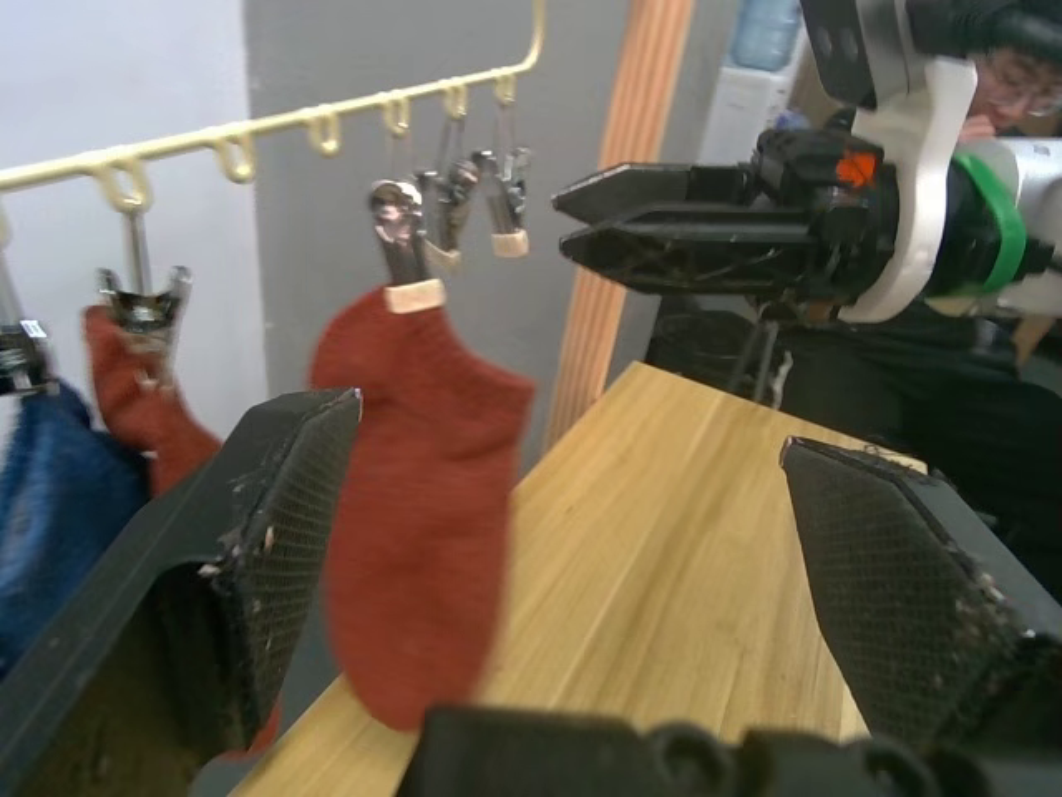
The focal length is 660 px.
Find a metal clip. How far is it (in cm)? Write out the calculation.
Position in the image: (404, 248)
Endpoints: (377, 234), (423, 230)
Span in pixels = √((423 - 377)² + (234 - 230)²) = 46 px
Real span ≈ 1.6 cm
Depth = focal length · real span / span in pixels = 660 · 1.6 / 46 = 23.0 cm
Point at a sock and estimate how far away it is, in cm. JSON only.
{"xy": [150, 419], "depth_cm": 18.0}
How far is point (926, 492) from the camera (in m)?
0.078
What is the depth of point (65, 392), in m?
0.171
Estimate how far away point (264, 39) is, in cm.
84.3
